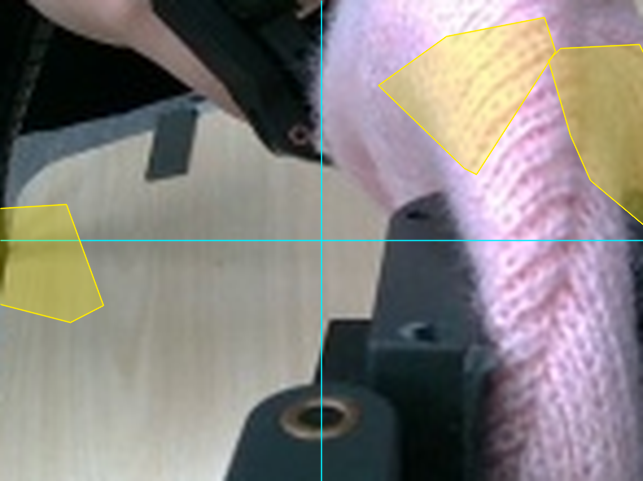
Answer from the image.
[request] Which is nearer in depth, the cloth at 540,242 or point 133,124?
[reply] The cloth at 540,242.
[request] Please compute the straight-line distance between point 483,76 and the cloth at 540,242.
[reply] 2 centimeters.
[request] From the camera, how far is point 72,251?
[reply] 47 centimeters.
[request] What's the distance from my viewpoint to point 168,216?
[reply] 46 centimeters.
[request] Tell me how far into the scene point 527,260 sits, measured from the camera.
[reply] 9 centimeters.
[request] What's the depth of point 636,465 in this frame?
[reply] 8 centimeters.
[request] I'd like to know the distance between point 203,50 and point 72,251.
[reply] 25 centimeters.
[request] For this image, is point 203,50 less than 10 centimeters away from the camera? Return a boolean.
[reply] False
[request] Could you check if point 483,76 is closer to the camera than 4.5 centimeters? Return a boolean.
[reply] False
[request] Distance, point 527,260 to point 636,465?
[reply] 2 centimeters.
